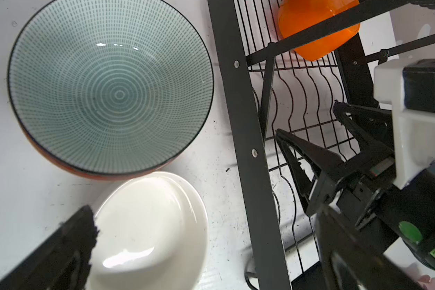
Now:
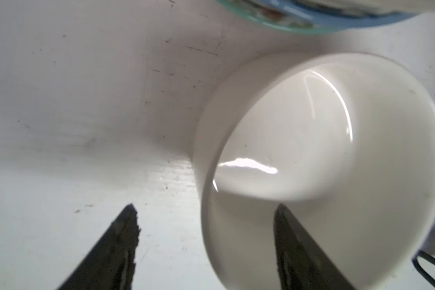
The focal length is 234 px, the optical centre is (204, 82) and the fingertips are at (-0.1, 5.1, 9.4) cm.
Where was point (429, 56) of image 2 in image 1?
[216, 152]
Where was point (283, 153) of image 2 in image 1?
[141, 233]
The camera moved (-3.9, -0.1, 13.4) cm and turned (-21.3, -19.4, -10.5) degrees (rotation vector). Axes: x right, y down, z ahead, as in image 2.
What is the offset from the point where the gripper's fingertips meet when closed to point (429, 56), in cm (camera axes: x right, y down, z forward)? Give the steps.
Same point in image 1: (216, 152)
Lens distortion: small
With the camera's turn undone = (216, 152) rotated by (21.3, 19.4, 10.5) degrees = (293, 73)
Parallax in x = 293 - 429 = -136 px
Pixels from centre = 293 - 204 = 89 px
Depth = (focal length · move right - pixels from centre · move ahead) / parallax = (234 · (-3.9) - 89 · 13.4) / (-136) = (-912.6 - 1192.6) / (-136) = -2105.2 / (-136) = 15.5 cm
Right of the camera = (x - centre x) · depth / focal length = (429 - 204) · 15.5 / 234 = 14.9 cm
Down from the camera = (y - centre y) · depth / focal length = (56 - 82) · 15.5 / 234 = -1.7 cm
Offset = (right, down, depth) - fingertips = (14.9, -1.7, 15.5) - (-0.1, 5.1, 9.4) = (15.0, -6.8, 6.1) cm
If I closed now, would that point be between the fingertips? no
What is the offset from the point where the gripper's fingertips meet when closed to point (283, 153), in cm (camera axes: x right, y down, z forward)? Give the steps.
Same point in image 1: (141, 233)
Lens distortion: small
With the camera's turn undone = (141, 233) rotated by (21.3, 19.4, 10.5) degrees = (210, 122)
Parallax in x = 210 - 283 = -73 px
Pixels from centre = 210 - 204 = 6 px
Depth = (focal length · move right - pixels from centre · move ahead) / parallax = (234 · (-3.9) - 6 · 13.4) / (-73) = (-912.6 - 80.4) / (-73) = -993 / (-73) = 13.6 cm
Right of the camera ≈ 4.6 cm
Down from the camera ≈ 3.9 cm
Offset = (right, down, depth) - fingertips = (4.6, 3.9, 13.6) - (-0.1, 5.1, 9.4) = (4.7, -1.2, 4.2) cm
If I closed now, would that point be between the fingertips? no
